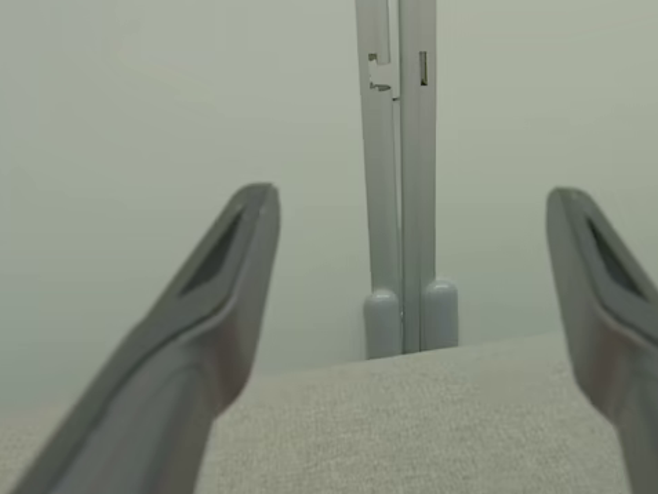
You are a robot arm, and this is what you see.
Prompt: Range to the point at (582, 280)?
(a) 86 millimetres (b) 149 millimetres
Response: (a) 86 millimetres

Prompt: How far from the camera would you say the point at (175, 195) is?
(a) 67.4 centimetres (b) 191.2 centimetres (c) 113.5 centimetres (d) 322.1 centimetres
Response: (a) 67.4 centimetres

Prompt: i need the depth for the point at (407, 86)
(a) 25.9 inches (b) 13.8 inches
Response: (a) 25.9 inches

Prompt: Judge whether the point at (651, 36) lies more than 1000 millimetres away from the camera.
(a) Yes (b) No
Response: (b) No

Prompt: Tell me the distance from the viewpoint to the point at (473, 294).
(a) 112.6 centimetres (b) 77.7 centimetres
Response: (b) 77.7 centimetres

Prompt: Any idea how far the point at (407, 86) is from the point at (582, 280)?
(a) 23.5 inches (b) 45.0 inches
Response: (a) 23.5 inches

